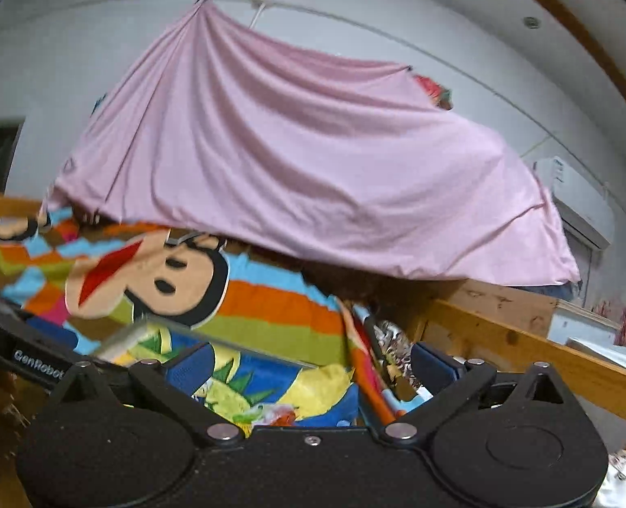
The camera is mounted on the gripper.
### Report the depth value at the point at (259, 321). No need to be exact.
About 53 cm from the camera.

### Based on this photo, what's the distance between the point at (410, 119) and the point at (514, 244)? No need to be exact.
41 cm

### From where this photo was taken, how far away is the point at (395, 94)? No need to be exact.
102 cm from the camera.

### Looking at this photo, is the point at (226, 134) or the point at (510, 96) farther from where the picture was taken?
The point at (510, 96) sits farther back.

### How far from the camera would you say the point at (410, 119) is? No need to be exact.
The point at (410, 119) sits about 71 cm away.

